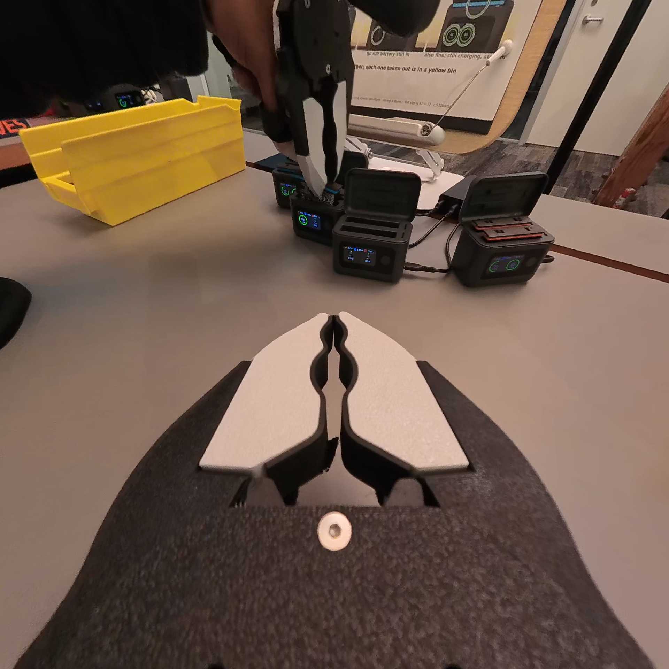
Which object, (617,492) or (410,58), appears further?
(410,58)

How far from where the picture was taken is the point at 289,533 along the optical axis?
49mm

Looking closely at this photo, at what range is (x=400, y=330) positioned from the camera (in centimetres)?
25.4

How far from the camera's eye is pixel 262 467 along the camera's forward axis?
6.4cm

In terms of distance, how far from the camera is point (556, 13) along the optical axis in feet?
0.816

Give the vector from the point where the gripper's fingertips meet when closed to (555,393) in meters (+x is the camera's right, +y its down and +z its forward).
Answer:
(0.164, 0.052, 0.064)

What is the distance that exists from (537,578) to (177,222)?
477 mm

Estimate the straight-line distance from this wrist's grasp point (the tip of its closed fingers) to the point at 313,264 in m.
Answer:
0.196

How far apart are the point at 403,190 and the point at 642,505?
0.946 feet

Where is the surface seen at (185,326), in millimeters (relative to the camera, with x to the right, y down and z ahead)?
(-138, -8, 260)

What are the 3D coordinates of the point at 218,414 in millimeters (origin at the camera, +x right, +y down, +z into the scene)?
(-32, 22, 77)

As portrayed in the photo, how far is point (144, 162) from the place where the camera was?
0.385m

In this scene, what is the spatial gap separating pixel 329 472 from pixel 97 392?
18.7cm

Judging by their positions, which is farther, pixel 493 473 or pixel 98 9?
pixel 98 9

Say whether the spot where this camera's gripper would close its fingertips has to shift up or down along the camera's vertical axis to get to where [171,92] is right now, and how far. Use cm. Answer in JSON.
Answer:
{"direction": "up", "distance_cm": 57.0}

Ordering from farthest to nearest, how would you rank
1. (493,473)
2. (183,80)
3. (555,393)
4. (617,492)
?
(183,80) → (555,393) → (617,492) → (493,473)

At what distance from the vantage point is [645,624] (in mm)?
128

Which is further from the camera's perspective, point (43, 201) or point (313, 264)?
point (43, 201)

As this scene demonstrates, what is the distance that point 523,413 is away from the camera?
0.650 feet

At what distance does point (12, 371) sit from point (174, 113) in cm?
47.4

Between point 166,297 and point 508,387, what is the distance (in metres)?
0.324

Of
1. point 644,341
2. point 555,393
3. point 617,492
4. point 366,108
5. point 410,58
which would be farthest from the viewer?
point 366,108

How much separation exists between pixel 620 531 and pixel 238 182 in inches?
23.80

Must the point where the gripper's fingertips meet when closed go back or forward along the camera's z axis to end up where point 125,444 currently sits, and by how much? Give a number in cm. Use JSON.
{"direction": "forward", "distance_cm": 4.3}

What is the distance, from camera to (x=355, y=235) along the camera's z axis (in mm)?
270

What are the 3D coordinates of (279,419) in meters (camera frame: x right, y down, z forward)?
(-0.015, 0.023, 0.075)

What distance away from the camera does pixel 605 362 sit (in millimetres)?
226
